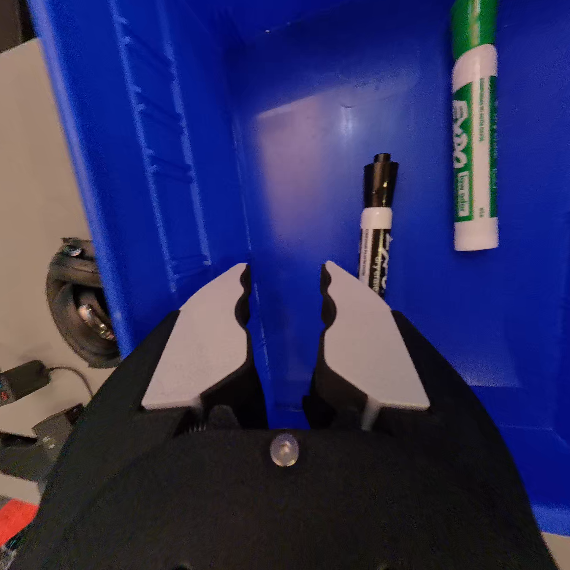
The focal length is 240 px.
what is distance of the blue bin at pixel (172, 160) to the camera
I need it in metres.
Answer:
Looks like 0.112 m.
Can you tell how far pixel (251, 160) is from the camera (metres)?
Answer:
Estimated at 0.161 m.
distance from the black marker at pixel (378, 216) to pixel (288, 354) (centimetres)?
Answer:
Straight line: 11.7 cm.
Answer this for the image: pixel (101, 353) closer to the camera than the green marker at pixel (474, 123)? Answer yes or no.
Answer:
No.
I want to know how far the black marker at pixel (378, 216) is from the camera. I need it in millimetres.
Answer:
About 136 mm from the camera.
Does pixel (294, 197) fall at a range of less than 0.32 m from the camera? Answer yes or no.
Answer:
Yes.
